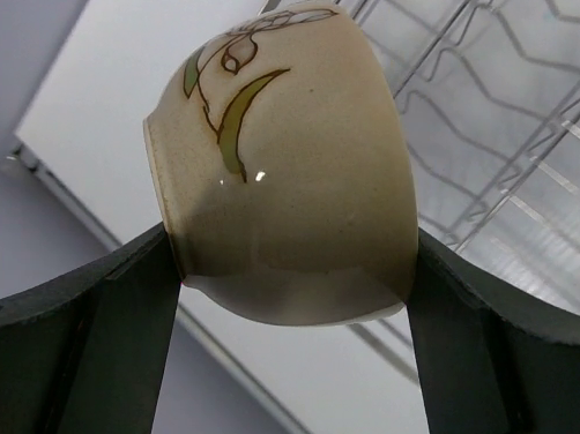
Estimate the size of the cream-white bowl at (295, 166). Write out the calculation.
Physical size ≈ 8.6 cm
Opposite edges: (245, 23), (319, 325)
Size in the image = √((319 − 245)² + (325 − 23)²) = 311 px
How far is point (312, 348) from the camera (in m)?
0.401
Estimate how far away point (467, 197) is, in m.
0.352
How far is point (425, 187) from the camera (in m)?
0.360
